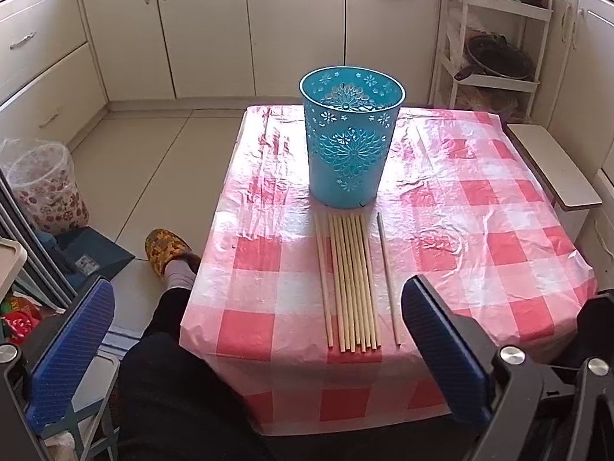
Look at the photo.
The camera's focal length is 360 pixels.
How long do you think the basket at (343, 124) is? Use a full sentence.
At full length, the basket at (343, 124) measures close to 0.193 m.

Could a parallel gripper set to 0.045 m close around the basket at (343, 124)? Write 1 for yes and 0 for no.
0

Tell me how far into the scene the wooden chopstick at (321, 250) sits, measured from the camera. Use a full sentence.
From where the picture was taken, the wooden chopstick at (321, 250) is about 0.423 m away.

